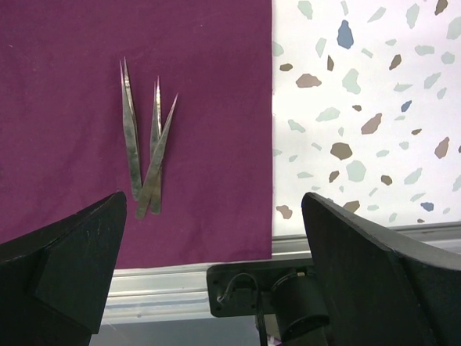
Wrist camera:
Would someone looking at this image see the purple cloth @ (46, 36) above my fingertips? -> Yes.
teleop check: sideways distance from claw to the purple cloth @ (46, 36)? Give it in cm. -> From here, 13.1cm left.
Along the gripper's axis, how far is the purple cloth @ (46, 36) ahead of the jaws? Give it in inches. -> About 5.7in, forward only.
